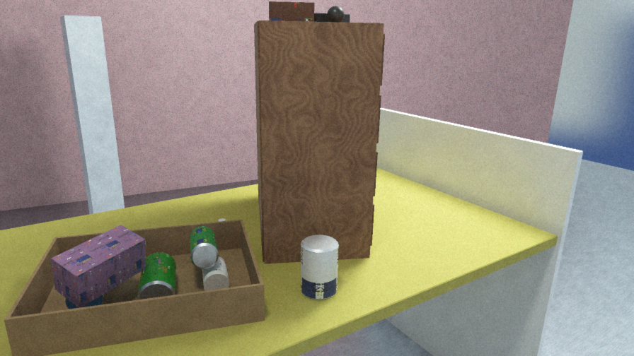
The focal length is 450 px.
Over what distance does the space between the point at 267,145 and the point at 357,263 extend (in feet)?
1.13

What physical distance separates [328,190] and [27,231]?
31.55 inches

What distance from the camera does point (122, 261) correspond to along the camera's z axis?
2.612 ft

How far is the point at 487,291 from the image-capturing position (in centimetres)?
140.2

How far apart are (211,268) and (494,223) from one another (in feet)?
2.63

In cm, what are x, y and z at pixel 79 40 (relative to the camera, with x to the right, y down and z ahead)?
(-117.6, -68.2, 220.7)

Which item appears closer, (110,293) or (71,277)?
(71,277)

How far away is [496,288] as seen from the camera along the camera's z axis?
1.37 metres

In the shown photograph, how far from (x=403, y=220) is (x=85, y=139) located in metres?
1.85

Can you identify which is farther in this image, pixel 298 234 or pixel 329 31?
pixel 298 234

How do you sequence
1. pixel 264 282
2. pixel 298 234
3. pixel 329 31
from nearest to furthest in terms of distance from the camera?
pixel 329 31 < pixel 264 282 < pixel 298 234

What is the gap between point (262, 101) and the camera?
35.35 inches

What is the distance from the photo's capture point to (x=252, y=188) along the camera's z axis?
149.4 cm

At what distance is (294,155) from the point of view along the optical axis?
942 mm

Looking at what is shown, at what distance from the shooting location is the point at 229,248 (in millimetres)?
1068

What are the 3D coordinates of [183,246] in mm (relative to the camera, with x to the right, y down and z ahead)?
(-310, 159, 1034)

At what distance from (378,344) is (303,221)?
0.94m

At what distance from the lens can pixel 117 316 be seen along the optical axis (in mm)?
729

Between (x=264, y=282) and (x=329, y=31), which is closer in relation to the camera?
(x=329, y=31)

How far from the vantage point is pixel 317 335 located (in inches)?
30.64

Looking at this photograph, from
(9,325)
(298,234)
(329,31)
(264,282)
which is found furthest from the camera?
(298,234)

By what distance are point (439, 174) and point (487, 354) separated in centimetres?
60.2

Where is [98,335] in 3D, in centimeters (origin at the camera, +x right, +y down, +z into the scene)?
(-35.8, 25.8, 73.0)
